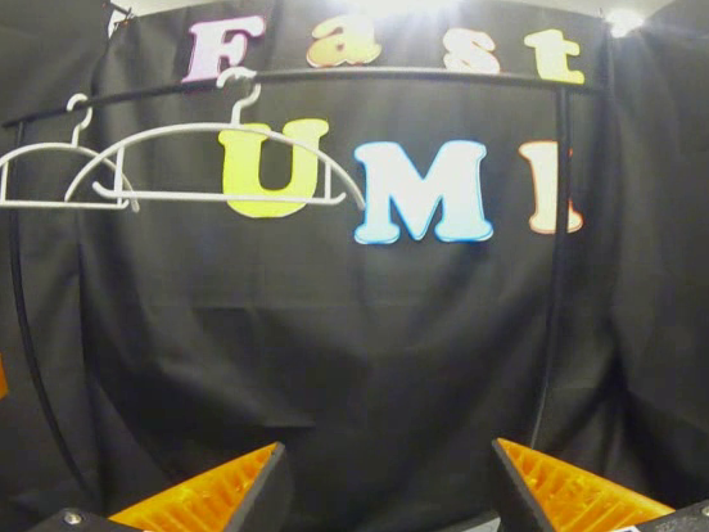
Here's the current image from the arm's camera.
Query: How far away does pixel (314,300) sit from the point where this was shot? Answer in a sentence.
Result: In this image, the depth of pixel (314,300) is roughly 39.4 in.
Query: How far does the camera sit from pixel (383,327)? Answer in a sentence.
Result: The photo places pixel (383,327) at a depth of 39.0 in.
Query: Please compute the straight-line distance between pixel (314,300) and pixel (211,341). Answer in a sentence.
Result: The segment joining pixel (314,300) and pixel (211,341) has a length of 11.8 in.
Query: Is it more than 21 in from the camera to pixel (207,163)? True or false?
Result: true
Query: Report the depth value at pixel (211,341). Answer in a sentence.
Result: The z-distance from the camera to pixel (211,341) is 39.5 in.
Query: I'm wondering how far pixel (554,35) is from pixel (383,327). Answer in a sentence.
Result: The segment joining pixel (383,327) and pixel (554,35) has a length of 46.2 in.
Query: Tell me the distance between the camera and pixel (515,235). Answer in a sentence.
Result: Measured from the camera, pixel (515,235) is 39.6 in away.
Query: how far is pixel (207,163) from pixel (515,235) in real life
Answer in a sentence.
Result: As the crow flies, pixel (515,235) to pixel (207,163) is 34.0 in.
